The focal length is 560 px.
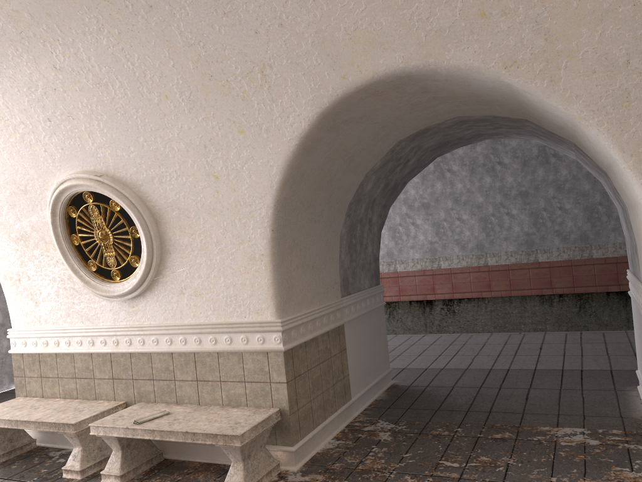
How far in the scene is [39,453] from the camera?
219 inches

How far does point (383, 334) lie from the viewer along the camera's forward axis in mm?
6750

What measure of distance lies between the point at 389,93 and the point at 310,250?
5.59 ft

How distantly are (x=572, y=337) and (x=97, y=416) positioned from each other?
6.77 metres

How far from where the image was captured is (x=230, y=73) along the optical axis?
3.83 metres

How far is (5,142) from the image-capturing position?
491cm

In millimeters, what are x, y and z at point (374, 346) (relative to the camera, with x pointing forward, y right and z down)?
(6441, 621, 1224)

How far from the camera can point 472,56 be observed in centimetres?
331

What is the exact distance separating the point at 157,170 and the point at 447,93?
2392 millimetres

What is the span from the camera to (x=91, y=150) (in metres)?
4.68

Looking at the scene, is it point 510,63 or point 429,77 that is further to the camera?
point 429,77

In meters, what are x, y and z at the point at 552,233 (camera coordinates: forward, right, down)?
(11.17, 4.65, -0.14)

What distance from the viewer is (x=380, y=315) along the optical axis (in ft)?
22.0

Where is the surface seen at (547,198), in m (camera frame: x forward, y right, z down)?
(11.02, 4.49, -0.85)

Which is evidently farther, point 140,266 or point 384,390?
point 384,390

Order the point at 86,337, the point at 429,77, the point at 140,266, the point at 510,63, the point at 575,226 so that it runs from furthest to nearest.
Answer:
1. the point at 575,226
2. the point at 86,337
3. the point at 140,266
4. the point at 429,77
5. the point at 510,63

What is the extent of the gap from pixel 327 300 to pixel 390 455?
152 centimetres

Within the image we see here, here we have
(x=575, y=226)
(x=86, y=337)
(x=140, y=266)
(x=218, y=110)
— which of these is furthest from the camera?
(x=575, y=226)

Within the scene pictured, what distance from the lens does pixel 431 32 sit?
3283 mm

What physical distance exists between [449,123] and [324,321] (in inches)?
88.4

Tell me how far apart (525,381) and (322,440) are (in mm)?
2689

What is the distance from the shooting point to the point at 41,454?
5523mm

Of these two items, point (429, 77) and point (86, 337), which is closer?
point (429, 77)
